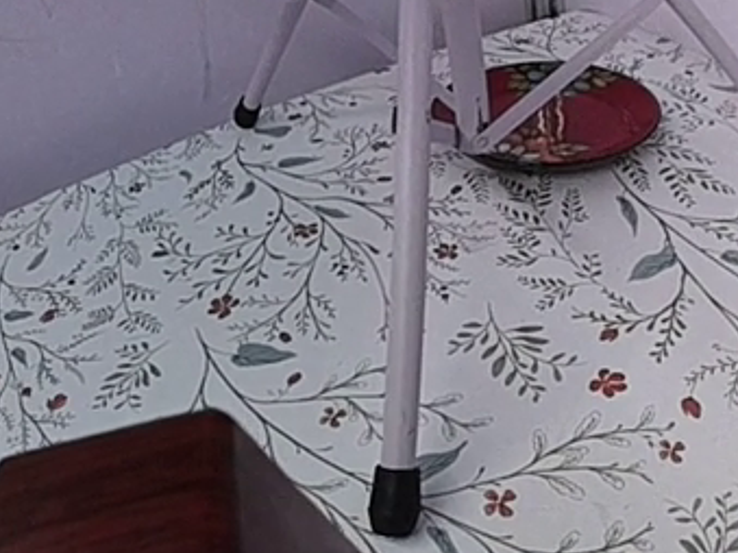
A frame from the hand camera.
> Looking at this photo, is pixel (536, 286) farther from the camera than pixel (582, 116)? True or false?
False.
> Looking at this photo, is pixel (460, 525) farther from the camera than pixel (501, 318)? True or false?
False.
> Looking at this photo, is pixel (480, 262) farther from the camera than pixel (530, 81)? True or false?
False.
> Quick check: how far is pixel (480, 262) from pixel (582, 116) (m)?
0.167 m.
> dist pixel (530, 81) to pixel (536, 286) (m)?
0.231 m.
> How far away from the viewer does pixel (83, 308) sit (m)?
0.423 m.
